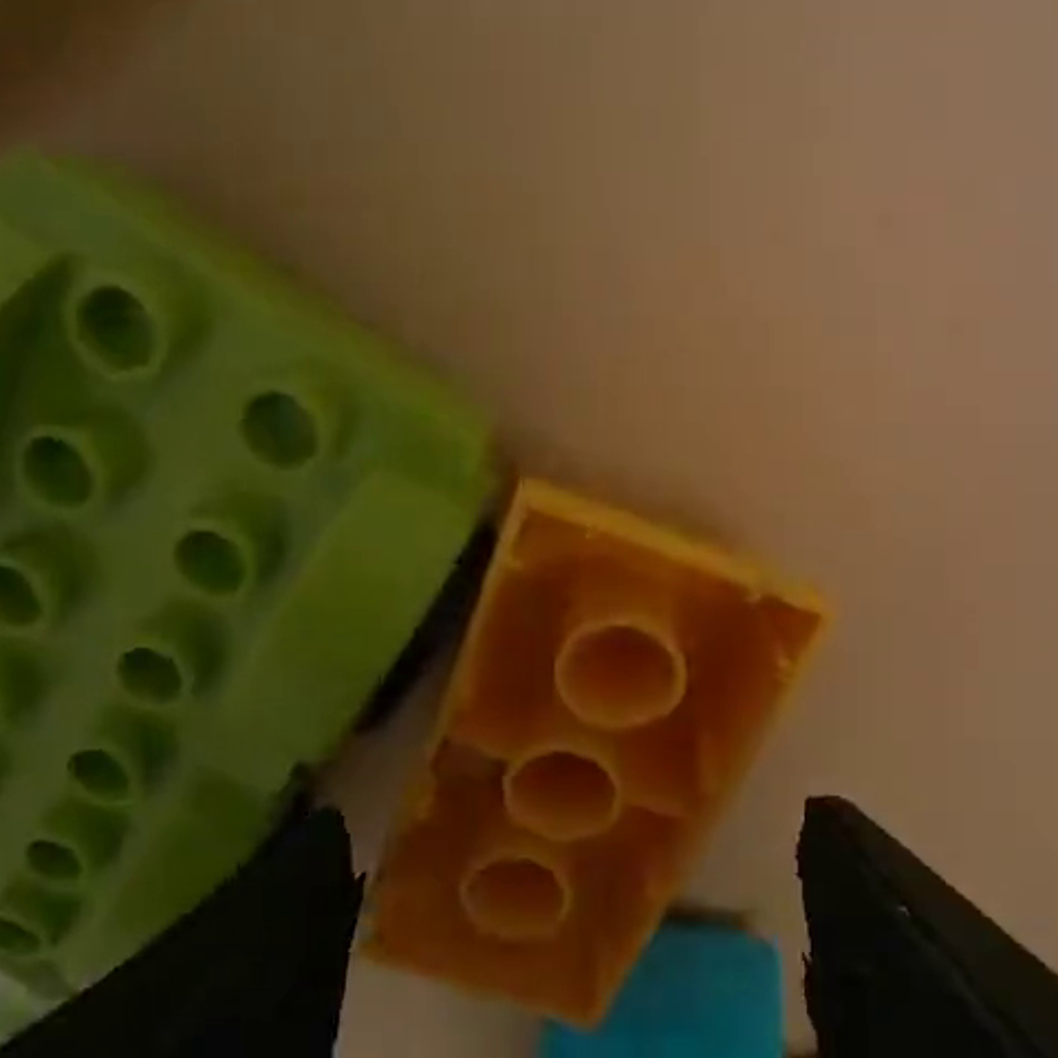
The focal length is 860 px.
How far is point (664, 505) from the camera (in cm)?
10.3
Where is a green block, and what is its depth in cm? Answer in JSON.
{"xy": [139, 508], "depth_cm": 8.4}
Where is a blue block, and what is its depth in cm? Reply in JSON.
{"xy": [691, 992], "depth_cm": 11.8}
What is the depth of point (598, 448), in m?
0.100
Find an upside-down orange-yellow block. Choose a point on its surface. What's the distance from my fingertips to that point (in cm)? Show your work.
Where the fingertips would meet: at (581, 849), depth ≈ 9.5 cm
Upside-down orange-yellow block: at (624, 673), depth ≈ 8.7 cm
Forward = object depth − fingertip depth = 8.7 − 9.5 = -0.8 cm
Right of the fingertips ≈ 0.4 cm
Down from the fingertips ≈ -2.1 cm
Total distance = √(forward² + right² + down²) = √((-0.8)² + 0.4² + (-2.1)²) = 2.3 cm
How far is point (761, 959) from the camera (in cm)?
12.4
